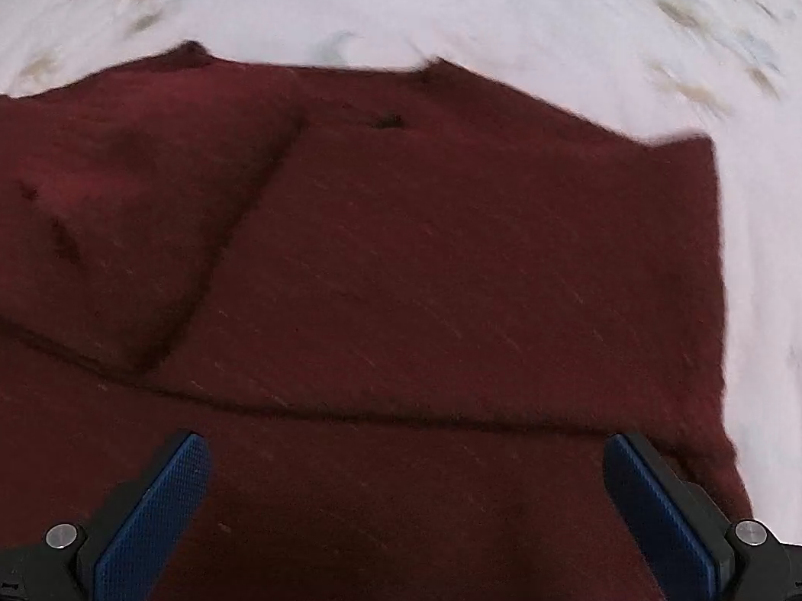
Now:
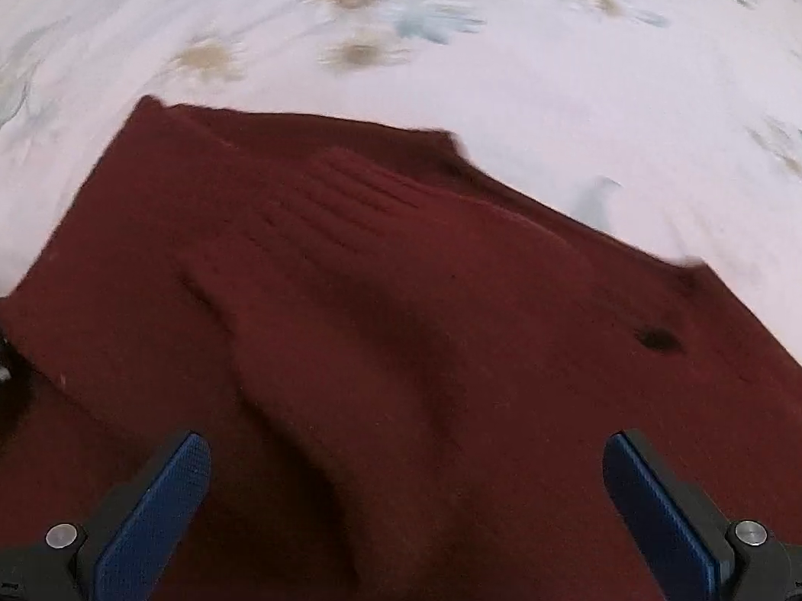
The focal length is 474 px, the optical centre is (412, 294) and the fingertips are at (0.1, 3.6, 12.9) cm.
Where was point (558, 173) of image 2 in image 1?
[298, 41]
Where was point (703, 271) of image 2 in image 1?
[442, 66]
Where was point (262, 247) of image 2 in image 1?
[62, 151]
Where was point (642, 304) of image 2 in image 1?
[374, 104]
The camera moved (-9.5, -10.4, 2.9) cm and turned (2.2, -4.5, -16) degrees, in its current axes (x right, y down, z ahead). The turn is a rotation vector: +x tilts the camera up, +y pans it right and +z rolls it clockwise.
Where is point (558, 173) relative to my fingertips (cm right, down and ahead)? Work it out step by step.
In image 1: (298, 41)
Lens distortion: too large to triangulate
Depth ≈ 27.2 cm
Right of the camera ≈ 8.9 cm
Down from the camera ≈ -7.4 cm
From the fingertips = (right, down, depth) − fingertips = (8.9, -7.4, 27.2) − (0.1, 3.6, 12.9) = (8.8, -11.0, 14.3) cm
If I closed now, would that point be between the fingertips? no
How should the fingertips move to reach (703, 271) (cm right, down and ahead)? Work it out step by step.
In image 1: (442, 66)
Lens distortion: too large to triangulate
Depth ≈ 23.6 cm
Right of the camera ≈ 16.9 cm
Down from the camera ≈ -1.4 cm
From the fingertips = (right, down, depth) − fingertips = (16.9, -1.4, 23.6) − (0.1, 3.6, 12.9) = (16.8, -5.0, 10.7) cm
If I closed now, would that point be between the fingertips? no
